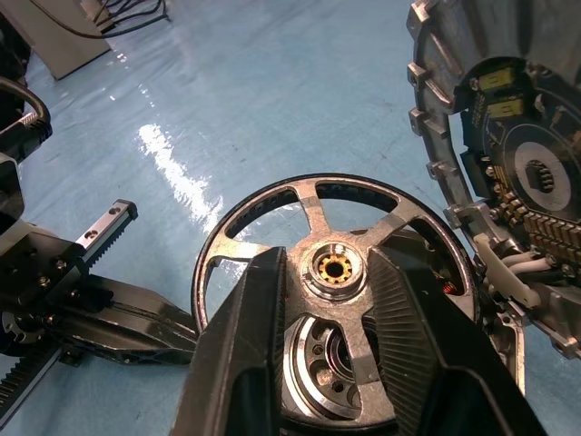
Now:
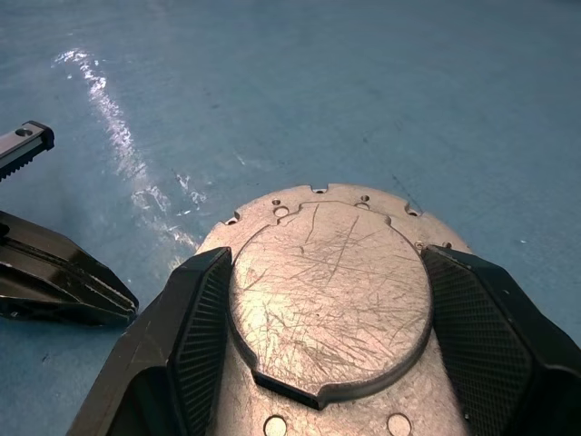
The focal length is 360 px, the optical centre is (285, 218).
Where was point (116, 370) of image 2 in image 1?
on the gripper
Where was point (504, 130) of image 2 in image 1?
hidden
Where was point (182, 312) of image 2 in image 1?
on the gripper
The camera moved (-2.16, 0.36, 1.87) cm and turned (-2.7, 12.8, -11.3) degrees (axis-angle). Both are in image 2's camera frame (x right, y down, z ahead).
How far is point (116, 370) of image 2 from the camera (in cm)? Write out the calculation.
Same point in image 1: it moves with the camera, so can't triangulate
Estimated depth ≈ 6.0 cm
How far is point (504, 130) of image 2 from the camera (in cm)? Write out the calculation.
Same point in image 1: hidden, so can't triangulate
Estimated depth ≈ 21.1 cm
